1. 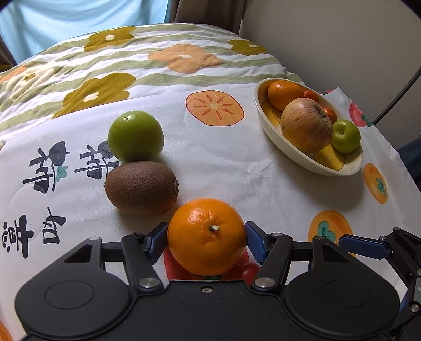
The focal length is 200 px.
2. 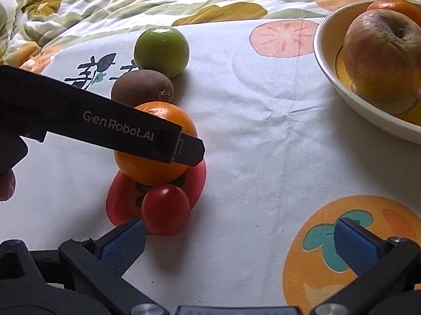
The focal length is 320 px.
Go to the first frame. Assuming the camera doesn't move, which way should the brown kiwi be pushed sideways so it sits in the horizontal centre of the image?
right
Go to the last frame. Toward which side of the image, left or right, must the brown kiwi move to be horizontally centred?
right
